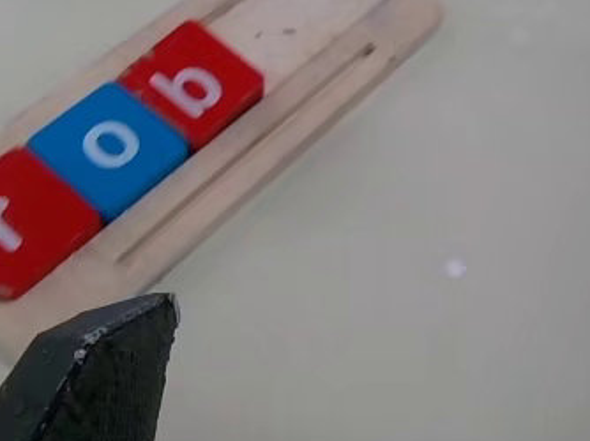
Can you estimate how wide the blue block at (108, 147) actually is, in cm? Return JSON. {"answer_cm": 3.2}
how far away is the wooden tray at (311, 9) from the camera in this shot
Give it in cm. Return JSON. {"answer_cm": 22.6}
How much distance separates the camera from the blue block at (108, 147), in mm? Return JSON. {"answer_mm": 189}
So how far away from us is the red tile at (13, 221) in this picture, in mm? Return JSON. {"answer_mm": 176}
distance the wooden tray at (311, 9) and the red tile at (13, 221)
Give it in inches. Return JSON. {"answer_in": 4.5}
